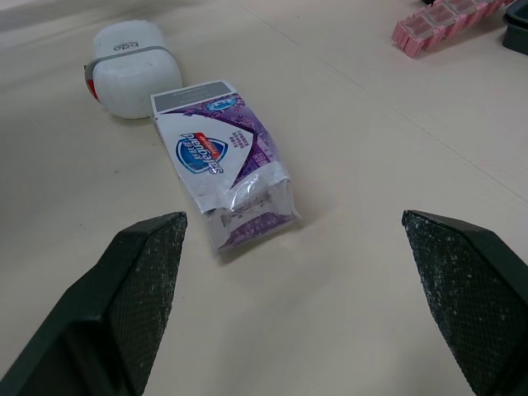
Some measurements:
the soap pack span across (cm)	5.7
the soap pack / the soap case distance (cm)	12.2
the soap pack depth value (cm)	18.0
